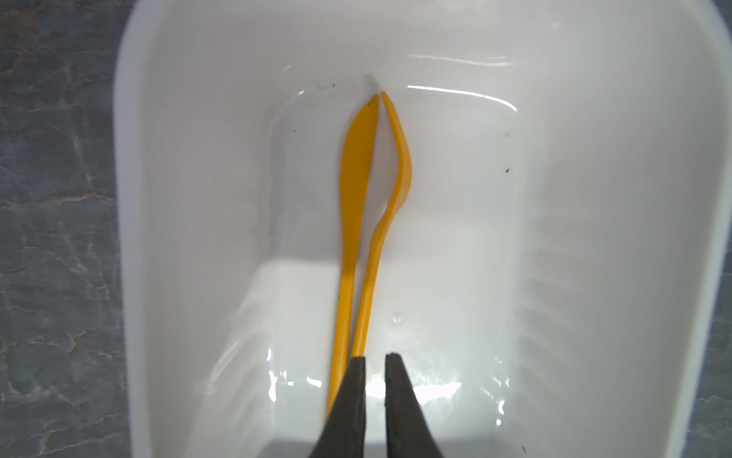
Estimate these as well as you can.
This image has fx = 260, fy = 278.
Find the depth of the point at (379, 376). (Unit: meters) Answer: Approx. 0.140 m.
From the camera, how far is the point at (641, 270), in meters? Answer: Approx. 0.088 m.
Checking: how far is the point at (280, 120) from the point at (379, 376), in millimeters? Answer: Approx. 131 mm.
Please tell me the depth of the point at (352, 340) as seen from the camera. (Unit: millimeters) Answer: Approx. 137 mm.
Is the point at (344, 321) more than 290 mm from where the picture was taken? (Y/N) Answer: N.
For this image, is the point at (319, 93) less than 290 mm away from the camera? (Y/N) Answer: Y.
